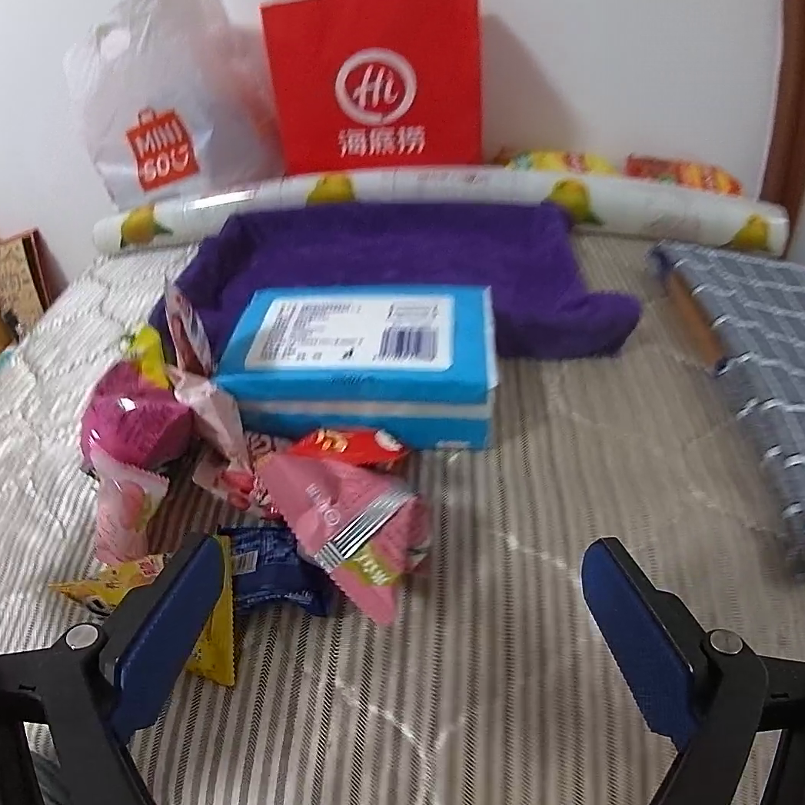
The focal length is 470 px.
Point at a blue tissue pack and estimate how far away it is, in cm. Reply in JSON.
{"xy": [403, 360], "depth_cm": 24.8}
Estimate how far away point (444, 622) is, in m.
0.206
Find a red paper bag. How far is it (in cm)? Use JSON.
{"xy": [377, 75], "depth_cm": 40.6}
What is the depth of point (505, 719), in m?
0.171
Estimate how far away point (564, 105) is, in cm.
50.9
